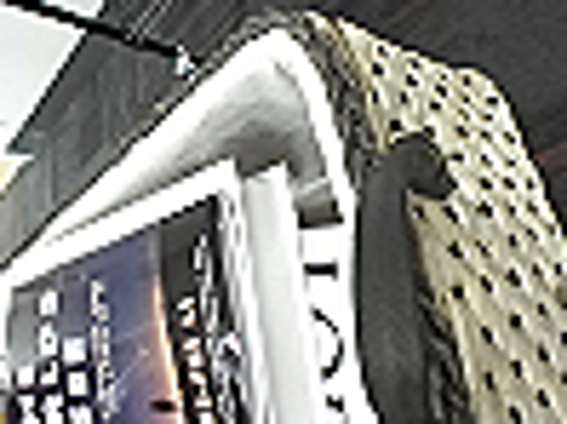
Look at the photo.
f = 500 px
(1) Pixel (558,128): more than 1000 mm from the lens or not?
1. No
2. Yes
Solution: 1
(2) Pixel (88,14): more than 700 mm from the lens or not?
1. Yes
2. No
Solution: 1
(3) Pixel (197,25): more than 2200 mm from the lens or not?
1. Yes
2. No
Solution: 2
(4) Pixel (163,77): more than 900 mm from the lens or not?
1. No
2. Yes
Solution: 2
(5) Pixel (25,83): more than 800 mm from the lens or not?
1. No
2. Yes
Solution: 2
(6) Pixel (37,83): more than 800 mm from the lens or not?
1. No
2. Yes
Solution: 2
